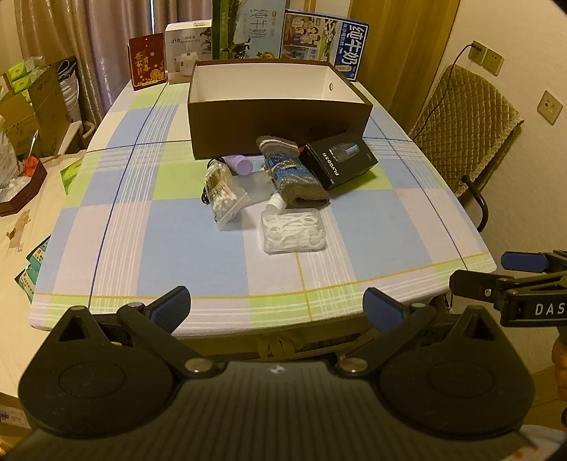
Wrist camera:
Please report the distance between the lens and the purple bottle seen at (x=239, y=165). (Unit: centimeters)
~39.5 cm
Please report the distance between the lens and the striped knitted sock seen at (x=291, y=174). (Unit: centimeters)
~38.6 cm
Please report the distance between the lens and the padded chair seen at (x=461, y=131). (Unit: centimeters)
~80.1 cm
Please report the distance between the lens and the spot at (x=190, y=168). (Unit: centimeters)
~45.8 cm
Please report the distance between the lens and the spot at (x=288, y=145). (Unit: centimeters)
~43.5 cm
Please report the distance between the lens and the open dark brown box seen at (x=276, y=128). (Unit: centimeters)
~45.6 cm
